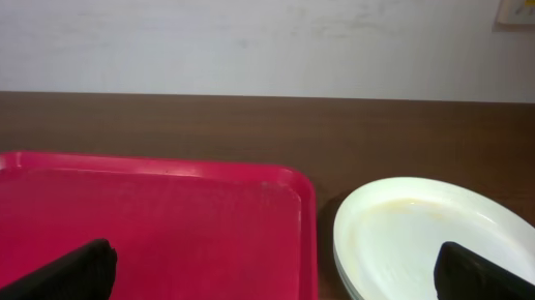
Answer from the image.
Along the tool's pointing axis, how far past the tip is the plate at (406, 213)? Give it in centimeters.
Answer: about 20.5 centimeters
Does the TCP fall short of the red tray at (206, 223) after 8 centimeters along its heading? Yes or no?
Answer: yes
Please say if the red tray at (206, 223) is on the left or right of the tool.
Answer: left
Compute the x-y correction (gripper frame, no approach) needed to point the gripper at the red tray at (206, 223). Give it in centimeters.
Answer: left by 6.9 centimeters, down by 15.3 centimeters
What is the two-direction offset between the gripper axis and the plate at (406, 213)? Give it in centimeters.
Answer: right by 13.3 centimeters, down by 14.3 centimeters
